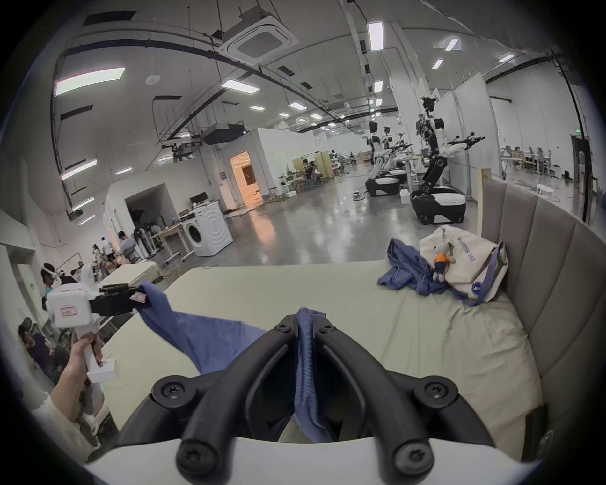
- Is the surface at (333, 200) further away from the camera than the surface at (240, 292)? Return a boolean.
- True
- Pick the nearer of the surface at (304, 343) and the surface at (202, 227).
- The surface at (304, 343)
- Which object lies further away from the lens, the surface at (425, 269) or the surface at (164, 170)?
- The surface at (164, 170)
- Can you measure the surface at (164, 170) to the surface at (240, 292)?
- About 7.434m
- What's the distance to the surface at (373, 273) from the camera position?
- About 0.731m
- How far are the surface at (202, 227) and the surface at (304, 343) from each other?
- About 3.132m
